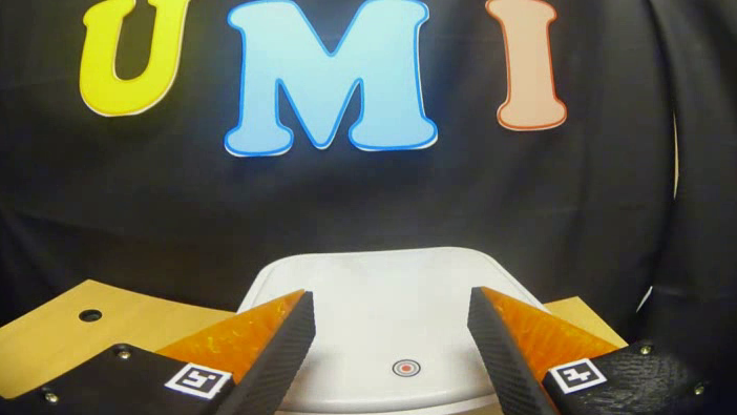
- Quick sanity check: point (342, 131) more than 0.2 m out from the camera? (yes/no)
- Yes.
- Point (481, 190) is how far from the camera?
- 0.566 m.
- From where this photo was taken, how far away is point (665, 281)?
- 0.551 m.
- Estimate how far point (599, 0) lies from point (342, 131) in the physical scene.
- 0.659 m.
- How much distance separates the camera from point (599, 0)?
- 0.465 m.
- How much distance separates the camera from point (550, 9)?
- 0.479 m.
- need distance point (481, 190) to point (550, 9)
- 0.440 m.
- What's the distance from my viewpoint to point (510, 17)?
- 0.484 m.
